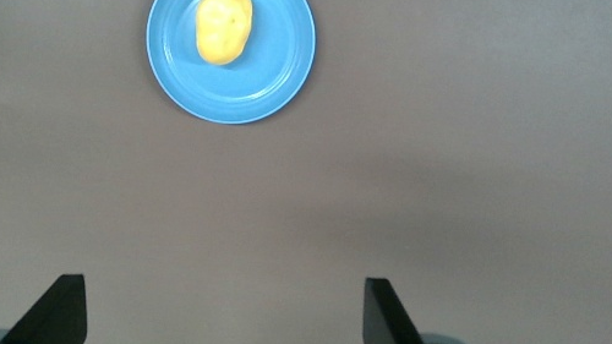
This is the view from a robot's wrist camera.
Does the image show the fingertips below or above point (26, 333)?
above
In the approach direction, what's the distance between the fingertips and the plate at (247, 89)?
436 mm
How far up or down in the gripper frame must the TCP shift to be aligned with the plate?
42 mm up
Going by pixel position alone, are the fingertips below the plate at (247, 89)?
yes
